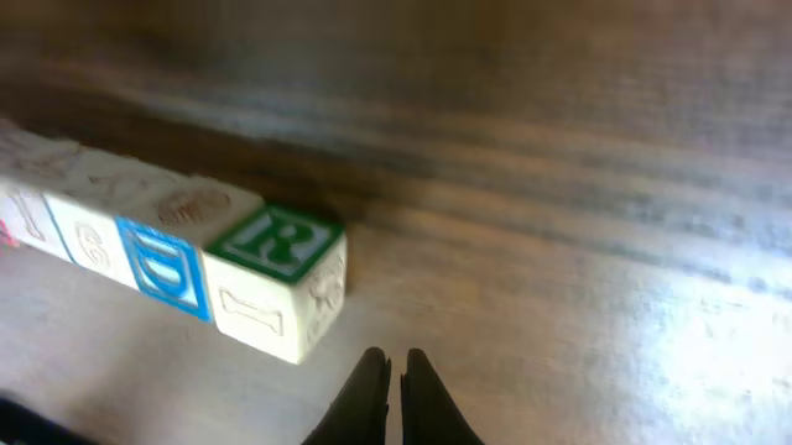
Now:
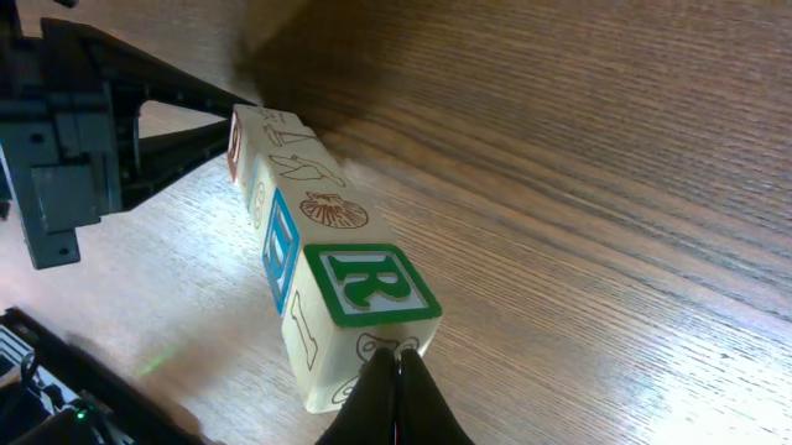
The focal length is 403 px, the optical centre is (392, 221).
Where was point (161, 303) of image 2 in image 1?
[28, 345]
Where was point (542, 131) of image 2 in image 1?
[179, 55]
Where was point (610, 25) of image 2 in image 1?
out of view
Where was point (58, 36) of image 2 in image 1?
out of view
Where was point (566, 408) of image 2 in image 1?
hidden
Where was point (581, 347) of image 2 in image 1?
[349, 316]
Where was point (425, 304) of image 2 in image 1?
on the gripper
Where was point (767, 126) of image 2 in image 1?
out of view
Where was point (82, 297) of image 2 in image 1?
out of view
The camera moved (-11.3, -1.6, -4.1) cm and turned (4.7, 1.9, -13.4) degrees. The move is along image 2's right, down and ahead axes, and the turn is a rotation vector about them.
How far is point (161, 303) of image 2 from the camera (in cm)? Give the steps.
In image 1: (28, 345)
Lens distortion: small
With the camera's turn undone = (28, 345) rotated by (-4.7, -1.9, 13.4) degrees = (-29, 291)
Parallax in x = -29 - 161 = -190 px
Pixels from centre = -29 - 392 = -421 px
Depth = (focal length * move right - pixels from centre * move ahead) / parallax = (403 * (-11.3) - (-421) * (-4.1)) / (-190) = (-4553.9 - 1726.1) / (-190) = -6280 / (-190) = 33.1 cm
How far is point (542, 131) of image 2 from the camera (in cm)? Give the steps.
In image 1: (179, 55)
Lens distortion: small
With the camera's turn undone = (179, 55) rotated by (-4.7, -1.9, 13.4) degrees = (209, 45)
Parallax in x = 209 - 542 = -333 px
Pixels from centre = 209 - 392 = -183 px
Depth = (focal length * move right - pixels from centre * move ahead) / parallax = (403 * (-11.3) - (-183) * (-4.1)) / (-333) = (-4553.9 - 750.3) / (-333) = -5304.2 / (-333) = 15.9 cm
